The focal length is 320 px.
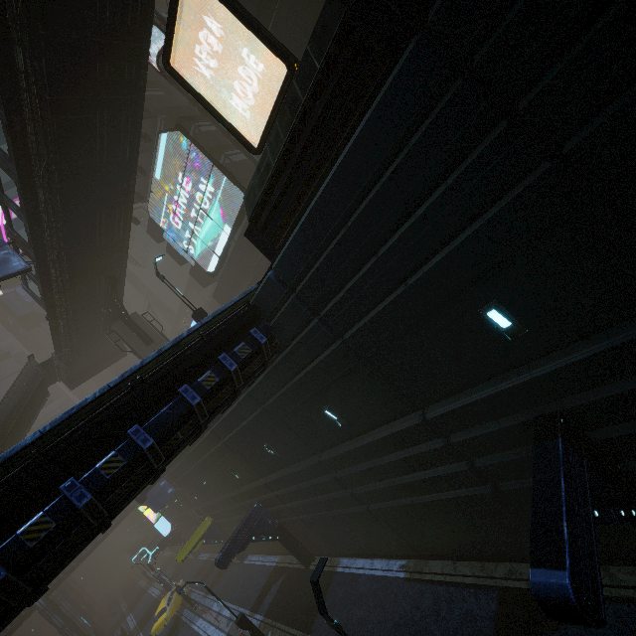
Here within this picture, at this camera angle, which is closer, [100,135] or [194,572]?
[100,135]

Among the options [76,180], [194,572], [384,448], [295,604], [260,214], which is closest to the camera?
[260,214]

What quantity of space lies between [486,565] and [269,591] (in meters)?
16.1

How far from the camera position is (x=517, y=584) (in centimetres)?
967

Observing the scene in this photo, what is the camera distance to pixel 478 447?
27.7 feet

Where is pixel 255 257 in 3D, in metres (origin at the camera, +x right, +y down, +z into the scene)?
(-5.06, -4.89, 25.89)

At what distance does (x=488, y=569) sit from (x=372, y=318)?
32.4 ft

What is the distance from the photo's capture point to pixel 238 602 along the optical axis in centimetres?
2269

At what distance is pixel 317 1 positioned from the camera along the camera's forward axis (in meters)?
14.2

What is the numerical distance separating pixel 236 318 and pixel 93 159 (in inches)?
509

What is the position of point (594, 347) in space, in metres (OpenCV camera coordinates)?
(5.13, 0.54, 5.89)

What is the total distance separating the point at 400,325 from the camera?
304 inches

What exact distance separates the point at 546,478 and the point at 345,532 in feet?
42.8

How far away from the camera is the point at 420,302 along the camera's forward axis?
7.13 meters

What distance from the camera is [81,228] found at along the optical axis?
17984 millimetres

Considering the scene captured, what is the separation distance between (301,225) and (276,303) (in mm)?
2734

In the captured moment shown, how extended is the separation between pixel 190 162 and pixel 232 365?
63.6ft

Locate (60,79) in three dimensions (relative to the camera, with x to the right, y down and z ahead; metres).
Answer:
(-9.68, -8.93, 11.94)

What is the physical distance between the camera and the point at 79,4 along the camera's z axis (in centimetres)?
1077

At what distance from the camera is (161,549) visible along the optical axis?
38812 mm

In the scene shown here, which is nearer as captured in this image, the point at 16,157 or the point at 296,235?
the point at 296,235

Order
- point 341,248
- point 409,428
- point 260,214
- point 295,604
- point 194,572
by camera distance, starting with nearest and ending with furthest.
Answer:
point 341,248, point 260,214, point 409,428, point 295,604, point 194,572

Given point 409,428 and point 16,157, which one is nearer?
point 409,428
